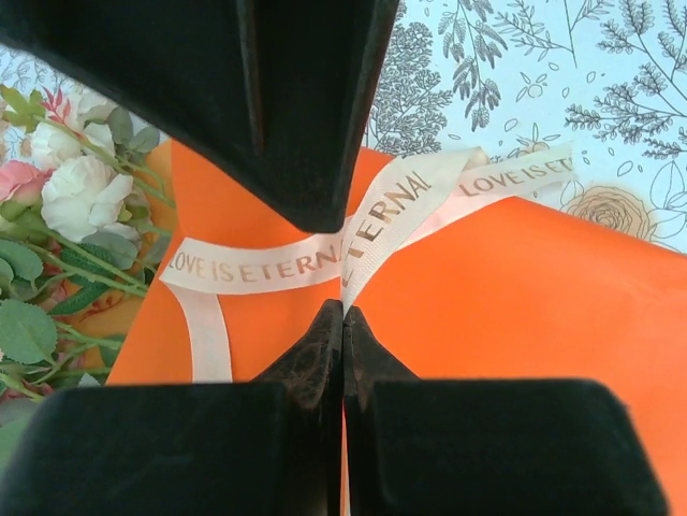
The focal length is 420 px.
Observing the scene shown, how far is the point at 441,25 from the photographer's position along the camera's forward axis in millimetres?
268

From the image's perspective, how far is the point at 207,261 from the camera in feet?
0.690

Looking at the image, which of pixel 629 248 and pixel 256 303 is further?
pixel 256 303

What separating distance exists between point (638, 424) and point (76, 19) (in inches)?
8.61

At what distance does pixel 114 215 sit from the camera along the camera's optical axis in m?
0.270

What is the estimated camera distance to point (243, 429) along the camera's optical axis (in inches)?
1.24

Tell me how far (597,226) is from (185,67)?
0.628ft

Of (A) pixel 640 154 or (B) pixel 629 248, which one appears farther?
(A) pixel 640 154

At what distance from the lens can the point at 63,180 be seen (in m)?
0.265

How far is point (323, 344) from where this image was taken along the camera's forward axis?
0.102 meters

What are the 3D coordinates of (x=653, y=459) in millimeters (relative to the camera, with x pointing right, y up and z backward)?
(123, -79, -163)

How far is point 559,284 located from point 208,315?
177mm

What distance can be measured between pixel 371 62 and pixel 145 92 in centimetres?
4.2

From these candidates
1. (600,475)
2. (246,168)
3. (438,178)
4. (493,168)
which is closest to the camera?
(600,475)

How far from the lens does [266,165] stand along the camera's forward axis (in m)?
0.097

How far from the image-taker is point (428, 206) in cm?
19.5

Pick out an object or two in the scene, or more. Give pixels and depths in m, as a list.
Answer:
- blooms [76,195]: 0.268 m
- cream ribbon [257,263]: 0.210 m
- paper [515,291]: 0.190 m

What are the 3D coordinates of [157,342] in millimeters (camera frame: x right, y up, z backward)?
(-105, -48, -241)
